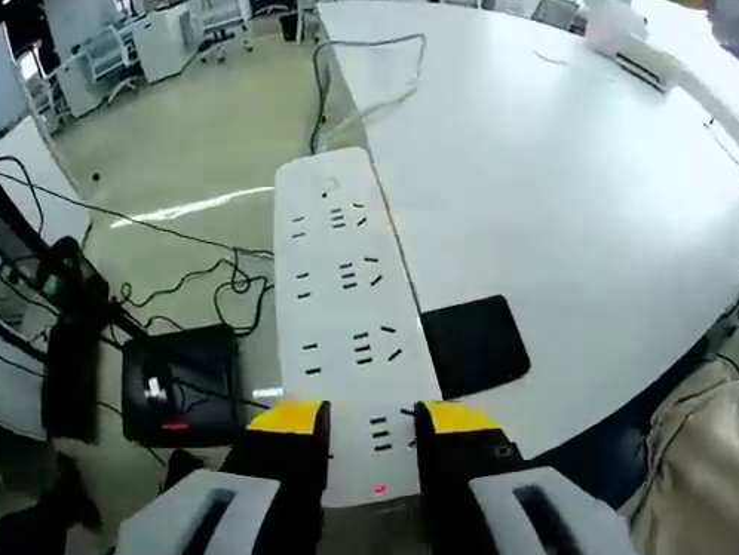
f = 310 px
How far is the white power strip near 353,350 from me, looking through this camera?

14.5cm

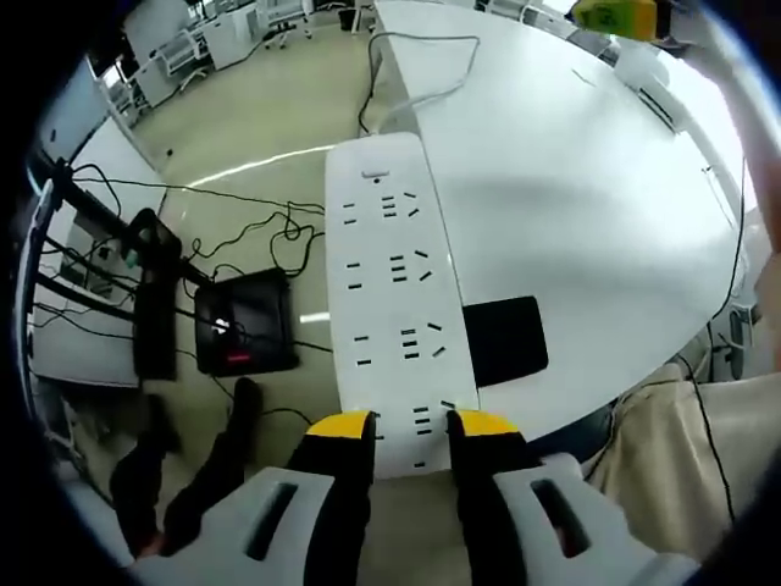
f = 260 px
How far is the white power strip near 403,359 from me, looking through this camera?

13.1cm

